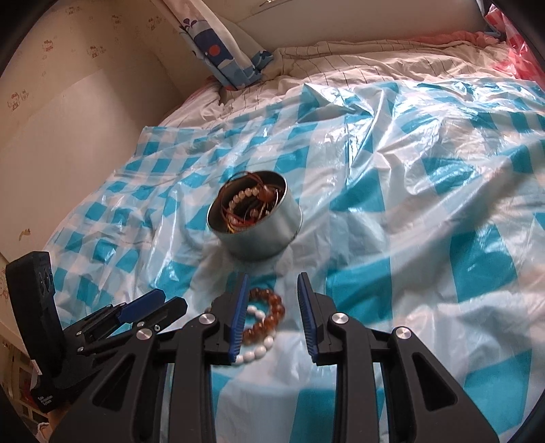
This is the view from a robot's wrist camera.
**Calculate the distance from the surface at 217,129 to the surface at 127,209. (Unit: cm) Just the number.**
37.2

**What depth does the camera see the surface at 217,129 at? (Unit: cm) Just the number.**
60.3

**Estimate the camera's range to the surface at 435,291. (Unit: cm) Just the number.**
11.6

